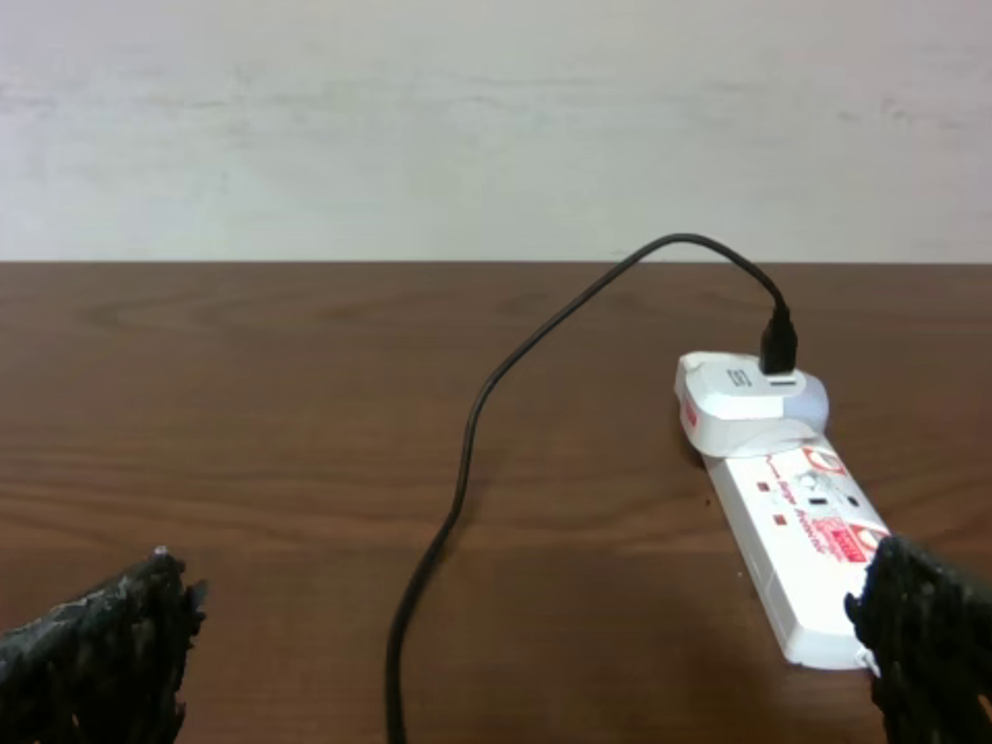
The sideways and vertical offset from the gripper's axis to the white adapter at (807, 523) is 5.2 inches right and 4.6 inches down.
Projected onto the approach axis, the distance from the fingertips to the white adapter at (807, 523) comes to 6.8 inches.
